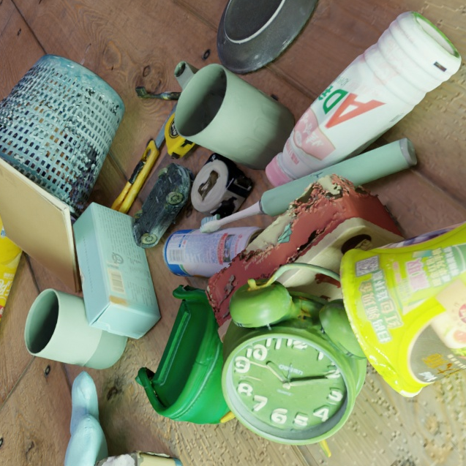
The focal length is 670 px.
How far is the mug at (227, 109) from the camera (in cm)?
73.3
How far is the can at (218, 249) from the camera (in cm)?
70.5
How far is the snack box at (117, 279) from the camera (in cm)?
84.2
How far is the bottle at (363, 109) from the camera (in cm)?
61.4
